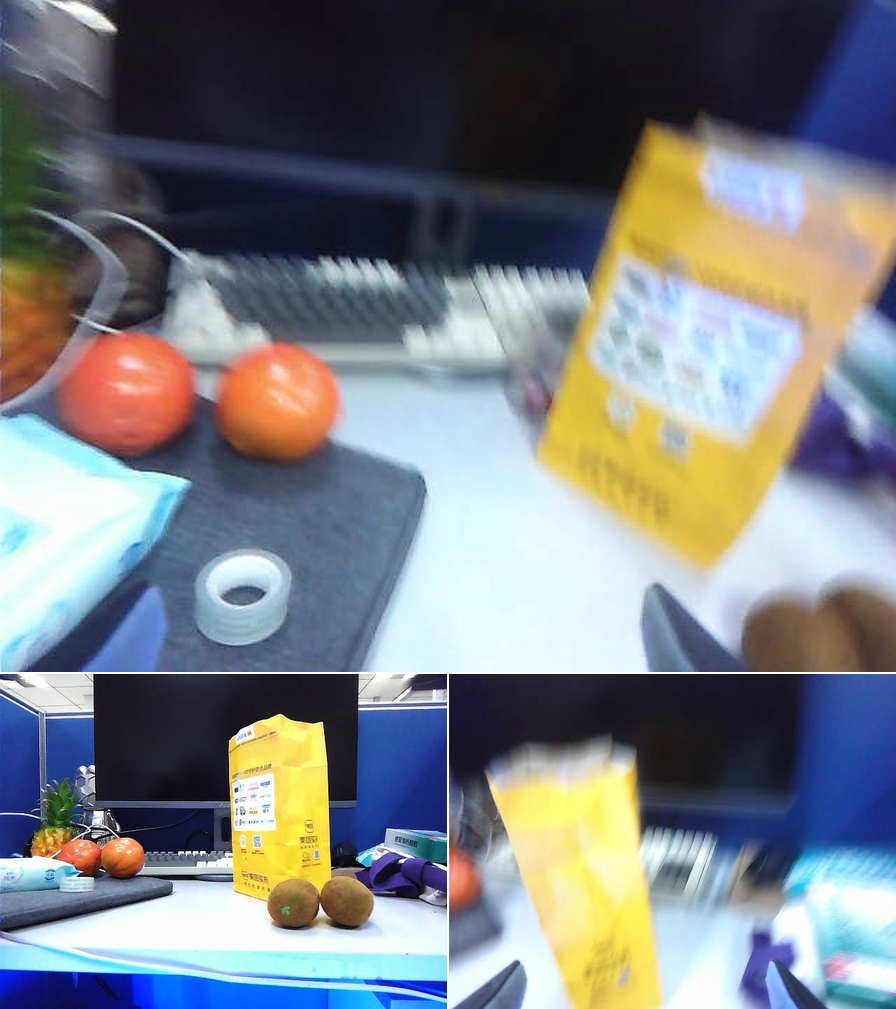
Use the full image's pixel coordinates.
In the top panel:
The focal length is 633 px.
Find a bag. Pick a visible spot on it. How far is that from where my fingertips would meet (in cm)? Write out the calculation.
Where the fingertips would meet: pixel (398, 592), depth ≈ 9.5 cm
Bag: pixel (707, 351), depth ≈ 39.6 cm
Forward = object depth - fingertip depth = 39.6 - 9.5 = 30.1 cm
Right of the fingertips ≈ 16.3 cm
Down from the fingertips ≈ -2.9 cm
Straight-line distance = sqrt(forward^2 + right^2 + down^2) = sqrt(30.1^2 + 16.3^2 + (-2.9)^2) = 34.4 cm
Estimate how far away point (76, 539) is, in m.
0.306
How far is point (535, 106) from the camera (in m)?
0.540
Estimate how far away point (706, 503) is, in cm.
43.7
